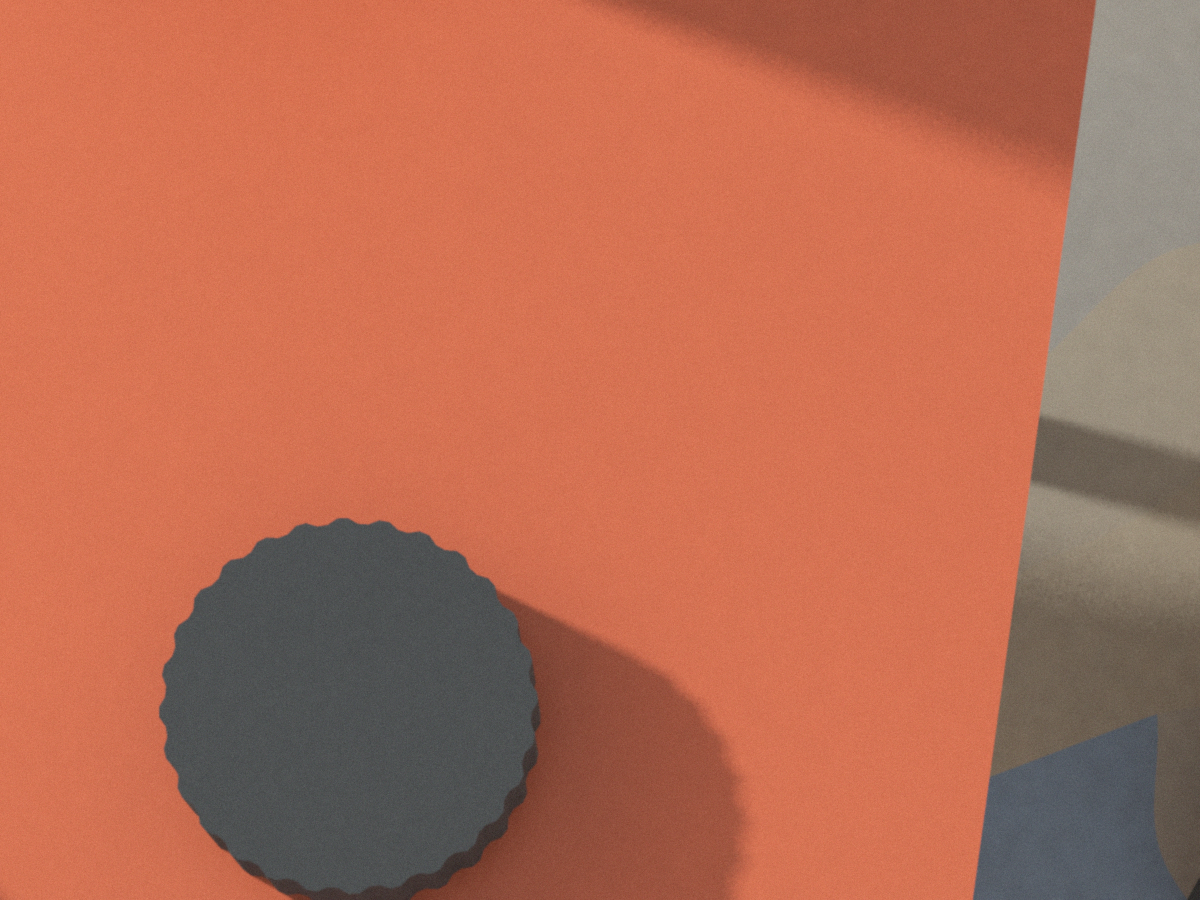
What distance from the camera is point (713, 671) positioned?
1.713ft

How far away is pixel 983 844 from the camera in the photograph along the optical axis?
117.2 centimetres

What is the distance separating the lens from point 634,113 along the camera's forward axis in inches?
20.98

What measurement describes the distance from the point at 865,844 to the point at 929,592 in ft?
0.09

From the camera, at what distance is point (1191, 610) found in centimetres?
118.1

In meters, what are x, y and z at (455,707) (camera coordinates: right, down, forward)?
(-0.015, 0.026, 0.505)

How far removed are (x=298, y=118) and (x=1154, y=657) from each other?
0.67 m

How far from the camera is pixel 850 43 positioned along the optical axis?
1.752ft

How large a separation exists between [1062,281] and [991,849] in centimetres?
13.7

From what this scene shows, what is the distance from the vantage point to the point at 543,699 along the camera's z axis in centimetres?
52.2

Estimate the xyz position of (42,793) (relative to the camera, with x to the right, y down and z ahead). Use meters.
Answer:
(-0.058, 0.036, 0.521)

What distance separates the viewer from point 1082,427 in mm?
1189

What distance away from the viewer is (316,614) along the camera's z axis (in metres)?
0.51

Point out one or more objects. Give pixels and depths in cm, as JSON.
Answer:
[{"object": "cap", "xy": [351, 712], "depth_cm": 50.5}]
